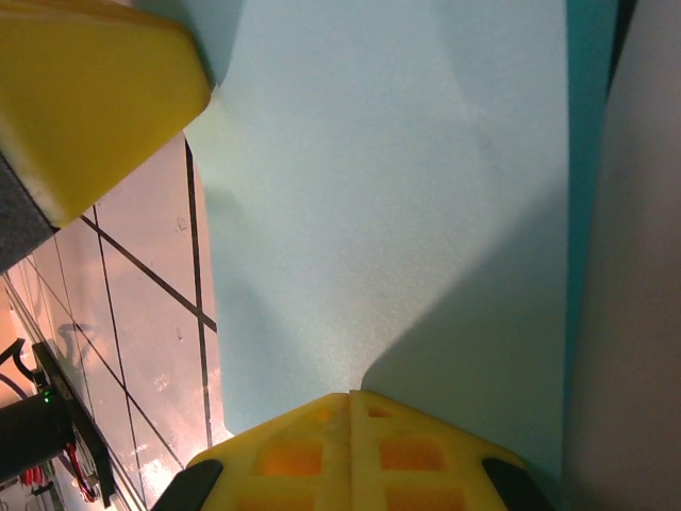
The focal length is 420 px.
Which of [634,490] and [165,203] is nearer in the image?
[634,490]

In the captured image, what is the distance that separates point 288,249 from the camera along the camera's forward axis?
9.6cm

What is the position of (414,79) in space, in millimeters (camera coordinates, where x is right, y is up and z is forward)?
(11, 27, 63)

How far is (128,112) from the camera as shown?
7.5cm

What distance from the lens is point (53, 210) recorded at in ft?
0.239

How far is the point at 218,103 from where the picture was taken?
10.0cm

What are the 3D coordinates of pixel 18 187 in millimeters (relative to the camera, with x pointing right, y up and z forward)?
(-54, 12, 70)

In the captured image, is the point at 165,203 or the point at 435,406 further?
the point at 165,203

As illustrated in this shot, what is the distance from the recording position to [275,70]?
83mm

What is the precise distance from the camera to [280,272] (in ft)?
0.331

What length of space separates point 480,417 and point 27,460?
1.466 feet

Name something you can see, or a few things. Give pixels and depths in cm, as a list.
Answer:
- tiles (161, 352): 18.3 cm

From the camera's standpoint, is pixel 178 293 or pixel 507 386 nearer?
pixel 507 386

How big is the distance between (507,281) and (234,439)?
0.051 m

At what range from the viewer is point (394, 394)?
0.277ft

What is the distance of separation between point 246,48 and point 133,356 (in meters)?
0.181

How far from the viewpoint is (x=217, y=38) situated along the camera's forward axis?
3.72 inches

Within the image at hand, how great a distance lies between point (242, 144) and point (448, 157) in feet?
0.176
